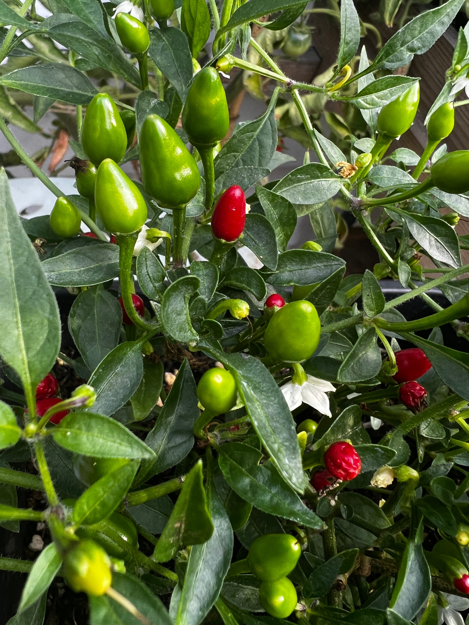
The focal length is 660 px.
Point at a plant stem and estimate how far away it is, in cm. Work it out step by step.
Position in the image: (45, 474)
Opposite edges: (36, 442), (54, 505)
Apparent span = √((54 - 36)² + (505 - 442)²) = 66 px
Real span ≈ 1.7 cm
Distance from the camera = focal length · real span / apparent span = 660 · 1.7 / 66 = 17.0 cm
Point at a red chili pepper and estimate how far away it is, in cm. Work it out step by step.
Position in the image: (229, 214)
Opposite edges: (224, 240), (236, 186)
Apparent span = √((236 - 224)² + (240 - 186)²) = 55 px
Real span ≈ 1.8 cm
Distance from the camera = focal length · real span / apparent span = 660 · 1.8 / 55 = 21.6 cm
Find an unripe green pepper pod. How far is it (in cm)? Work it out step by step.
Position in the image: (119, 200)
Opposite edges: (103, 160), (132, 232)
Apparent span = √((132 - 103)² + (232 - 160)²) = 78 px
Real span ≈ 2.1 cm
Distance from the camera = focal length · real span / apparent span = 660 · 2.1 / 78 = 17.8 cm
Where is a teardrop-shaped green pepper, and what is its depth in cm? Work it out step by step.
Position in the image: (166, 164)
Opposite edges: (149, 115), (181, 205)
Apparent span = √((181 - 149)² + (205 - 115)²) = 96 px
Real span ≈ 2.7 cm
Distance from the camera = focal length · real span / apparent span = 660 · 2.7 / 96 = 18.6 cm
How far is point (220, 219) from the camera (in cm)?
21.2
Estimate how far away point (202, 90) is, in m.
0.191
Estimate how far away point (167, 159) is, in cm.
18.5
